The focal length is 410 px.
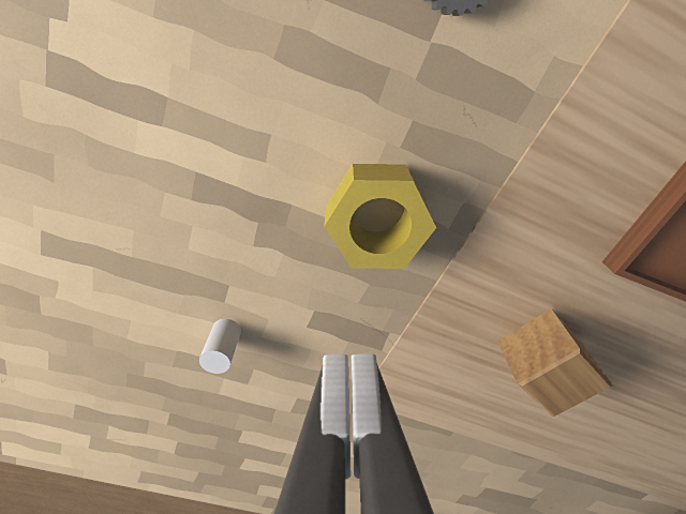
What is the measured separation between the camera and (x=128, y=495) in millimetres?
1491

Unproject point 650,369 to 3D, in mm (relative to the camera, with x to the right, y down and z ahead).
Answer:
(169, 62, 228)

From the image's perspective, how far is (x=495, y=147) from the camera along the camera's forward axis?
16.8 cm

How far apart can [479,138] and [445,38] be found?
40 mm

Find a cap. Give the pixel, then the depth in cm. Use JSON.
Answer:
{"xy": [220, 346], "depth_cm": 19.5}

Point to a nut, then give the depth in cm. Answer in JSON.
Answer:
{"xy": [387, 241], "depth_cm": 17.8}

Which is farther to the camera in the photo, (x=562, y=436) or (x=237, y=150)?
(x=562, y=436)

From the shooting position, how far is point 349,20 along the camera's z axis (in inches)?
5.76

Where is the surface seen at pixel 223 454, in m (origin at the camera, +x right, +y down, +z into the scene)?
(-0.077, 0.128, 0.268)

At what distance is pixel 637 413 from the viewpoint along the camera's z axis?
24.6 cm

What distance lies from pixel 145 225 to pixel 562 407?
8.34 inches

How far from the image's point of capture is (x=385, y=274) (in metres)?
0.20

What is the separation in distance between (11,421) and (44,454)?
0.03 metres

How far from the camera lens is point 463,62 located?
6.02 inches

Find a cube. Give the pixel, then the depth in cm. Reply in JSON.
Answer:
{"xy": [552, 364], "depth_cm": 18.5}

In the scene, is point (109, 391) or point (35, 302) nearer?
point (35, 302)

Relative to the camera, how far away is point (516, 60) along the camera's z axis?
0.500 ft

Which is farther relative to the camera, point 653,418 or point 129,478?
point 129,478

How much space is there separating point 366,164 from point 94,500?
6.119ft

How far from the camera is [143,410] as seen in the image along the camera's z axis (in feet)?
0.81
